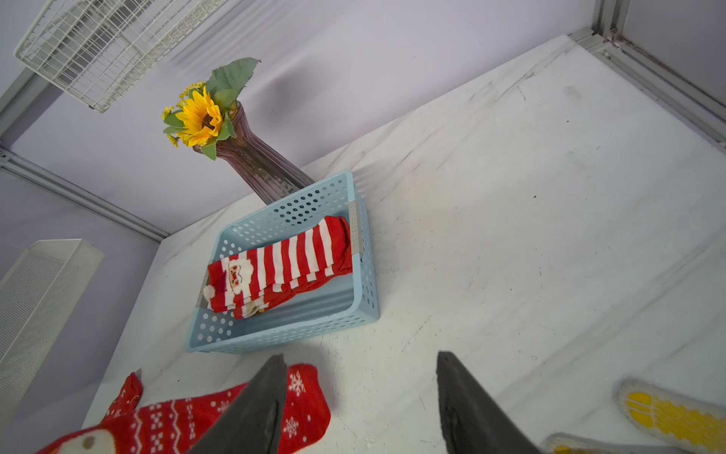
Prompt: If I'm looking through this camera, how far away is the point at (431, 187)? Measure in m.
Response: 0.413 m

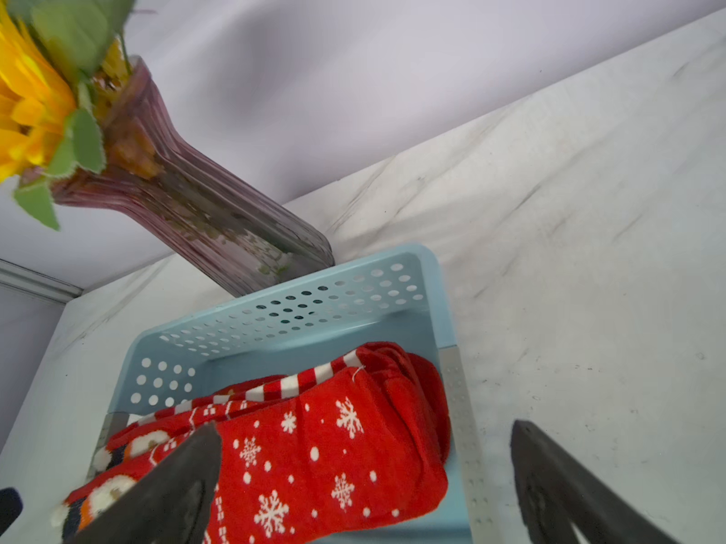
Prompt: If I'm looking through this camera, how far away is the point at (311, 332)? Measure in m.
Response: 0.285 m

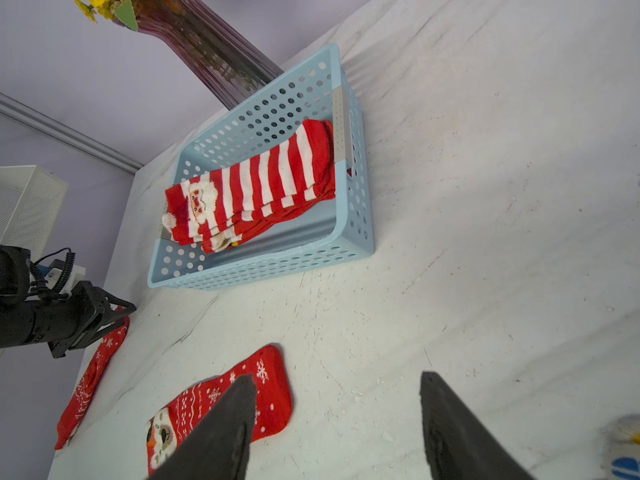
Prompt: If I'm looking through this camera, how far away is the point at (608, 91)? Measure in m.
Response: 0.195 m

